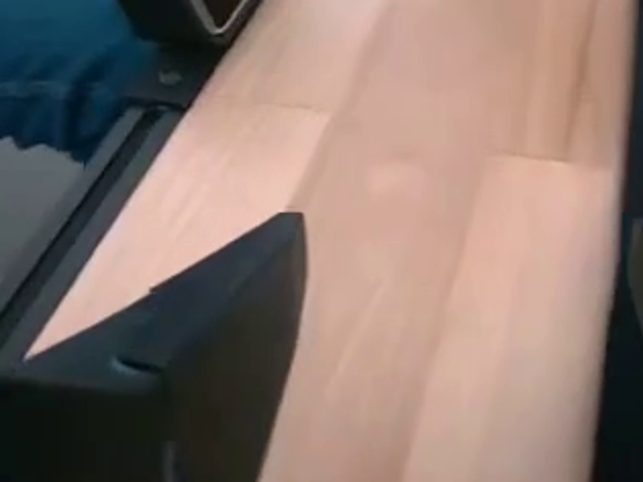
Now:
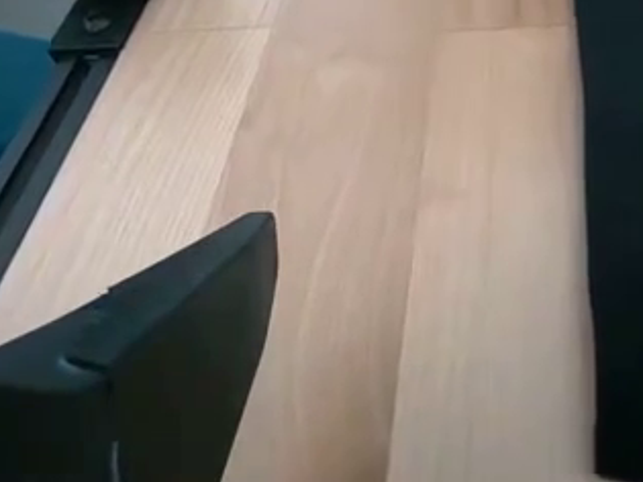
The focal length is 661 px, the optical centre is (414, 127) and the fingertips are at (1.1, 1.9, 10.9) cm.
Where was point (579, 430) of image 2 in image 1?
out of view
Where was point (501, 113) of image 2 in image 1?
[535, 249]
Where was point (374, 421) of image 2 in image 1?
out of view
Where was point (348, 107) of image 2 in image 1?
[391, 212]
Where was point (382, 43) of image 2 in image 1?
[434, 152]
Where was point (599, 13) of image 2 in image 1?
out of view
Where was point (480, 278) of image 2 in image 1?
[493, 402]
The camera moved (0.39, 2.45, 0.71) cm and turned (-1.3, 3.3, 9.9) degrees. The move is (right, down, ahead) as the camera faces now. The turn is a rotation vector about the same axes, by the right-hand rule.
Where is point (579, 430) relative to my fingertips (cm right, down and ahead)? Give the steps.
Same point in image 1: out of view, so can't triangulate
Estimated depth ≈ 10.7 cm
Right of the camera = (x - centre x) · depth / focal length = (579 - 414) · 10.7 / 661 = 2.7 cm
Down from the camera = (y - centre y) · depth / focal length = (430 - 127) · 10.7 / 661 = 4.9 cm
Offset = (right, down, depth) - fingertips = (2.7, 4.9, 10.7) - (1.1, 1.9, 10.9) = (1.6, 3.0, -0.2) cm
Between the fingers? no
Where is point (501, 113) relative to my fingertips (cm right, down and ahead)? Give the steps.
Same point in image 1: (535, 249)
Lens distortion: small
Without the rotation = (535, 249) rotated by (1.3, -3.3, -9.9) degrees = (513, 213)
Shift in y = 213 - 113 = 100 px
Pixels from centre = 213 - 127 = 86 px
Depth = (focal length · move down - pixels from centre · move ahead) / shift = (661 · 2.45 - 86 · 0.71) / 100 = (1619.45 - 61.06) / 100 = 1558.39 / 100 = 15.6 cm
Right of the camera = (x - centre x) · depth / focal length = (501 - 414) · 15.6 / 661 = 2.1 cm
Down from the camera = (y - centre y) · depth / focal length = (113 - 127) · 15.6 / 661 = -0.3 cm
Offset = (right, down, depth) - fingertips = (2.1, -0.3, 15.6) - (1.1, 1.9, 10.9) = (1.0, -2.2, 4.7) cm
Between the fingers? no
